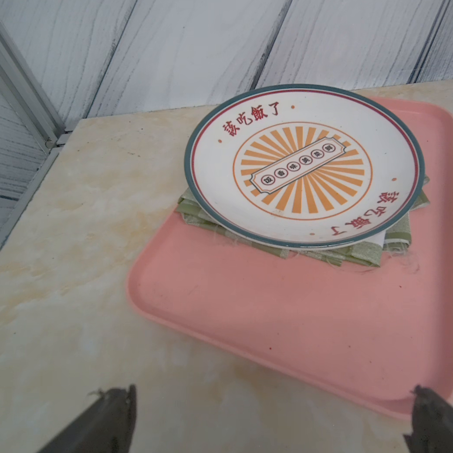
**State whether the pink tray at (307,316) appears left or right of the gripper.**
right

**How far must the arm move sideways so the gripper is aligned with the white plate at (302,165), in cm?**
right: 4.0 centimeters

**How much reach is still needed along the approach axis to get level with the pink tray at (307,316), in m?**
0.087 meters

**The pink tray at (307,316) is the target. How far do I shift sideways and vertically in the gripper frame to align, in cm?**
right: 3.2 centimeters, down: 4.8 centimeters

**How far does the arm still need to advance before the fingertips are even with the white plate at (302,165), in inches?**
7.8 inches

